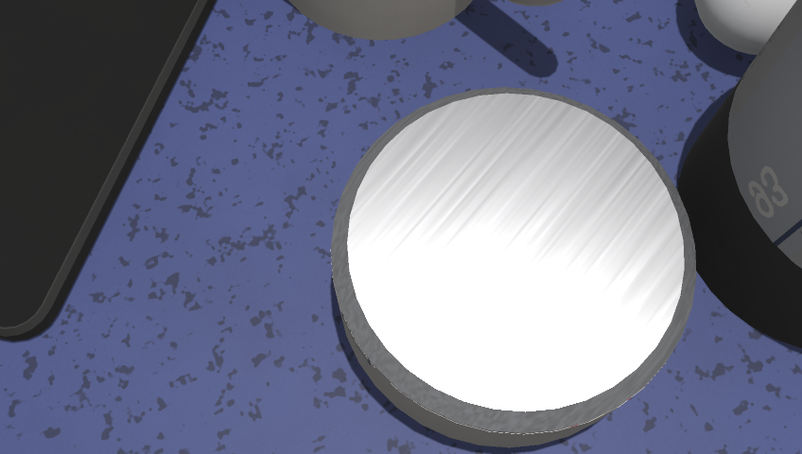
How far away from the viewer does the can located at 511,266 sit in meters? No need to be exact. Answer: 0.20 metres
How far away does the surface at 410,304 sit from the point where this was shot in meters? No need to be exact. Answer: 0.19 metres
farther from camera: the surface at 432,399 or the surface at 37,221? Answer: the surface at 37,221
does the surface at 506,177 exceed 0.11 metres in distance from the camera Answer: yes
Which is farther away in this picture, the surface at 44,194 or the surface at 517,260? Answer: the surface at 44,194
